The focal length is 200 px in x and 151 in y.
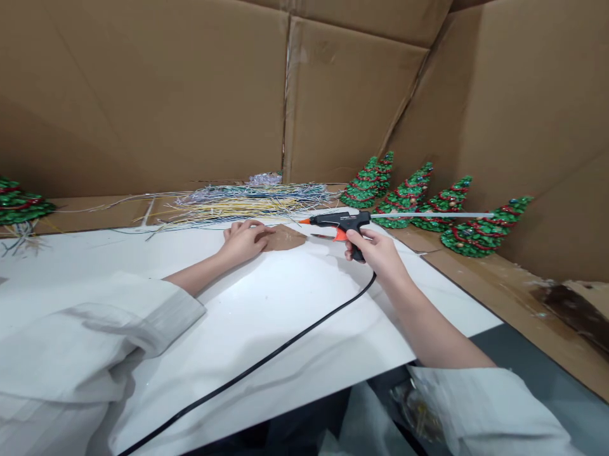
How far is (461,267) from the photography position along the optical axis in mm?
391

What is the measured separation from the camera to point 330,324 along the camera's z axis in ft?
0.893

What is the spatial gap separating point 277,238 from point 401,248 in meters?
0.269

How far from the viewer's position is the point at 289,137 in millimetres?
530

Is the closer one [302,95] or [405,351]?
[405,351]

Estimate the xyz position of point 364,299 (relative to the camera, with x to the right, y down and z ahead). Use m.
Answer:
(0.095, 0.151, 0.315)

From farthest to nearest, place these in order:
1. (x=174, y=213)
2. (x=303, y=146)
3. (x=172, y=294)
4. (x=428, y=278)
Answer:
(x=303, y=146), (x=174, y=213), (x=428, y=278), (x=172, y=294)

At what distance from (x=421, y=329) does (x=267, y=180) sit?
62.0 cm

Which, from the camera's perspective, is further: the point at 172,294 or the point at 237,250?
the point at 237,250

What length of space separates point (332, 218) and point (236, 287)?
0.211 metres

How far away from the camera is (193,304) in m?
0.257

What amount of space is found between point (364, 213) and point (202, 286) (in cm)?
28.4

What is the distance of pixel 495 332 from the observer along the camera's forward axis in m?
0.312

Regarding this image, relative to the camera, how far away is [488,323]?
29.8cm

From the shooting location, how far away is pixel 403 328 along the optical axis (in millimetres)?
256

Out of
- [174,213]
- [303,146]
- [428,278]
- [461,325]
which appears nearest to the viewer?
[461,325]

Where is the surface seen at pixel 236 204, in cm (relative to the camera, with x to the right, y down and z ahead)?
(-16.8, -7.8, 49.3)

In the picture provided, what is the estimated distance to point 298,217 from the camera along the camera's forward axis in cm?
49.4

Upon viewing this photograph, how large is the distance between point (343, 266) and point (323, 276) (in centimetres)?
5.1

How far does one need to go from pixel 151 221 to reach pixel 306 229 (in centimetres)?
33.7

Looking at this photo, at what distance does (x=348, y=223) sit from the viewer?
321mm

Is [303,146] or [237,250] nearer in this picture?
[237,250]

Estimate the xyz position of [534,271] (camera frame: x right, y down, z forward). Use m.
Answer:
(0.459, 0.115, 0.398)
